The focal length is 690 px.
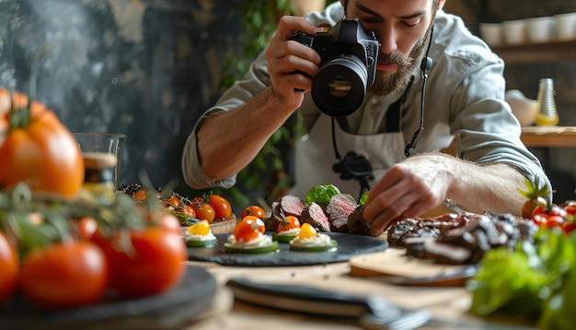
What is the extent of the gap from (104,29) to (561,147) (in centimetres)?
265

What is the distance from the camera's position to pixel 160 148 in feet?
11.7

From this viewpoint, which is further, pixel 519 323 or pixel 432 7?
pixel 432 7

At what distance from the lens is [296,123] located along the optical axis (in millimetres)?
3982

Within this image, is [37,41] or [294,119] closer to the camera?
[37,41]

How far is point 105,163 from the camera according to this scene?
89 centimetres

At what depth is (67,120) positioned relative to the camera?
3131 mm

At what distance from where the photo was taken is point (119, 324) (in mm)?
659

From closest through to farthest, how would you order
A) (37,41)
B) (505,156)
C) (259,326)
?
(259,326) < (505,156) < (37,41)

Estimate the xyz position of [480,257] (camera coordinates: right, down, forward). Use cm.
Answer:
(28, 14, 102)

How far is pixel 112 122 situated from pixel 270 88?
4.83ft

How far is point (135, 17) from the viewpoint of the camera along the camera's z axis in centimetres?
336

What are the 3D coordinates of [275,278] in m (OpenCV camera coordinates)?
(-0.02, 0.17, 1.01)

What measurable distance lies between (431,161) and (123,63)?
7.00 feet

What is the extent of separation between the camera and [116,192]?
4.66ft

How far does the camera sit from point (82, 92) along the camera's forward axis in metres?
3.16

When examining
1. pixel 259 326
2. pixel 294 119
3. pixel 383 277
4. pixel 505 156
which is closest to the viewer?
pixel 259 326

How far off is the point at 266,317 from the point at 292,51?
1075 millimetres

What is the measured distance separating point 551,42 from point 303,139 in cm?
163

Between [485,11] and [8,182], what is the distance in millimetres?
4064

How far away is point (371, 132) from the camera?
2.41 m

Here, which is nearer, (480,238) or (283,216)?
(480,238)

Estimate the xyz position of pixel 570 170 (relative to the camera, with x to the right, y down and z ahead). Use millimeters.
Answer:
(1652, 30, 4027)
